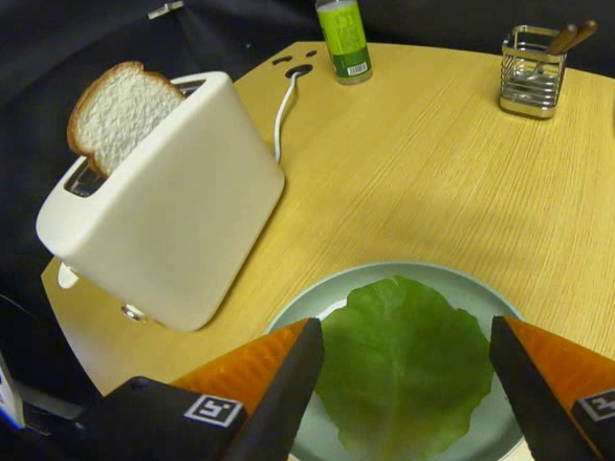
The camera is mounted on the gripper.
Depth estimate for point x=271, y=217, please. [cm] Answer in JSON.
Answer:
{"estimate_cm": 37.1}
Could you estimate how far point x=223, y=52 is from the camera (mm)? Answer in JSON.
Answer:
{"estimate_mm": 880}
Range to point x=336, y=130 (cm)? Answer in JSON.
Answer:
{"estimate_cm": 43.2}
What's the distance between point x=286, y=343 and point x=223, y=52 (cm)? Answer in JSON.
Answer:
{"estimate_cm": 101.2}
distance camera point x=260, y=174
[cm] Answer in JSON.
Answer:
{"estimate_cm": 33.5}
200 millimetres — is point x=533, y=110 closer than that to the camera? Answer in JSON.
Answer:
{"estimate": false}
